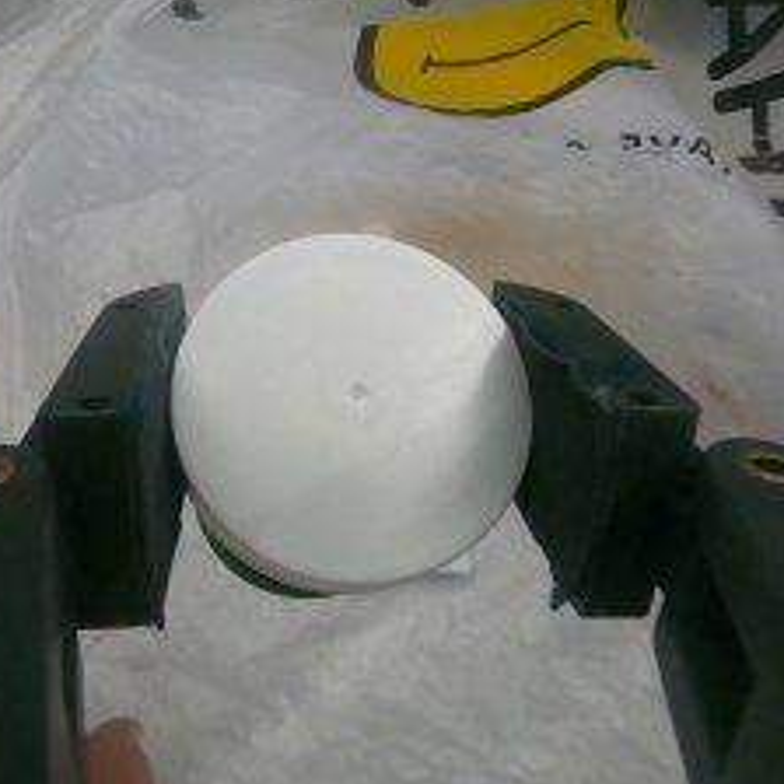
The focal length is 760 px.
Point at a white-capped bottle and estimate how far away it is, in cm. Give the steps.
Pixel: (351, 414)
Opposite edges: (351, 236), (351, 593)
Span in the image = 593 - 236 = 357 px
True span ≈ 4.7 cm
Depth = focal length · true span / span in the image = 760 · 4.7 / 357 = 10.0 cm
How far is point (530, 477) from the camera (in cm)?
9.7
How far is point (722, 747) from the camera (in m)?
0.07
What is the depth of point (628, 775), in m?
0.18
